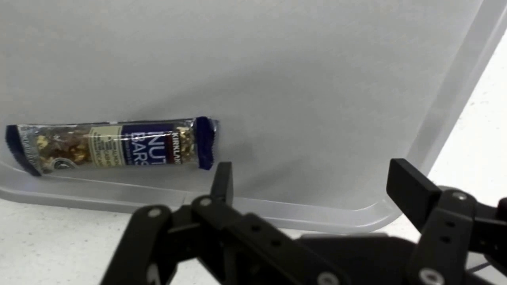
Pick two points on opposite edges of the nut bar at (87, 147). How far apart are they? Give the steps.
Real size: about 16.0 cm
Edges: (10, 151), (214, 142)
Size in pixels = sqrt((214 - 10)^2 + (151 - 142)^2) = 204 px
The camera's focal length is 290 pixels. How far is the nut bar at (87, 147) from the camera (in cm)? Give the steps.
Depth = focal length * real size / size in pixels = 290 * 16.0 / 204 = 22.7 cm
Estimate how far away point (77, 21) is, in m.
0.206
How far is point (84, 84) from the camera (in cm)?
22.4
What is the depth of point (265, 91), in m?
0.245
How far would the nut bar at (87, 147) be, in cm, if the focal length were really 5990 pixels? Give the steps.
Depth = focal length * real size / size in pixels = 5990 * 16.0 / 204 = 469.8 cm
